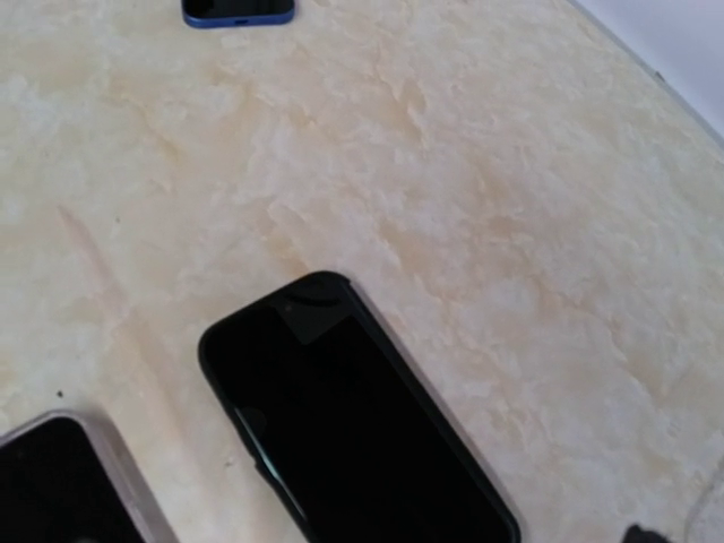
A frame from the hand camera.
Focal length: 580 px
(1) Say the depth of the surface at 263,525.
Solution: That's 21.7 centimetres.
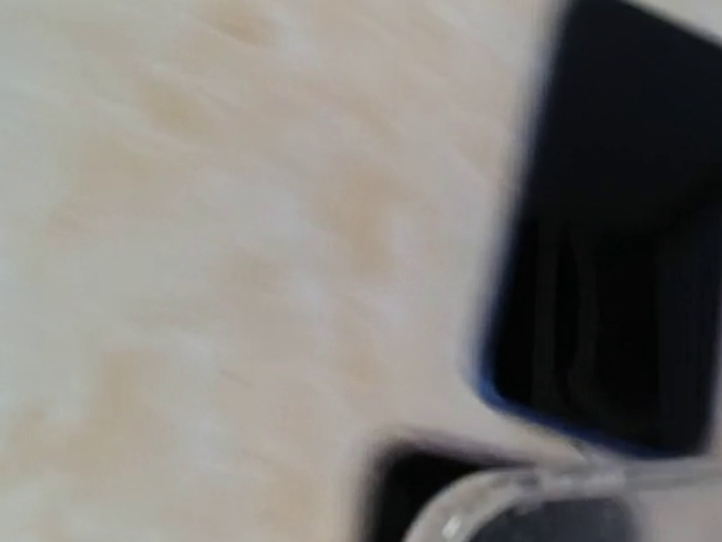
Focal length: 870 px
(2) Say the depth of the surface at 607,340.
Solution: That's 22.7 centimetres.
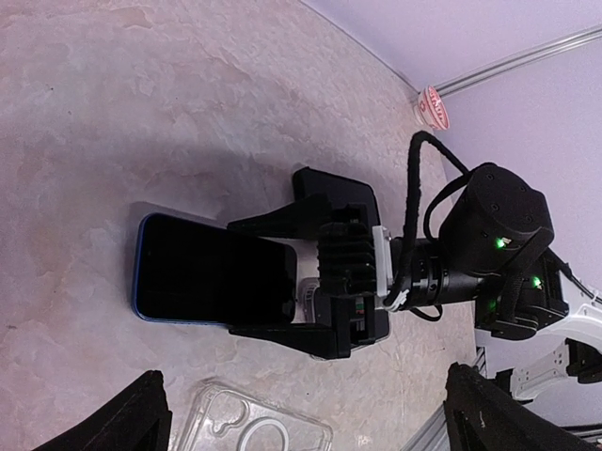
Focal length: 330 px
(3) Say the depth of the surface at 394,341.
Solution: That's 42.1 centimetres.
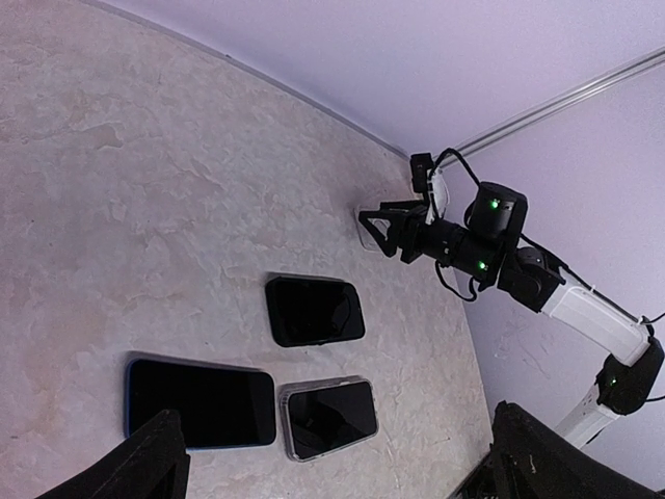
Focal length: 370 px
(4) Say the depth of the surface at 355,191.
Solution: That's 61.4 centimetres.
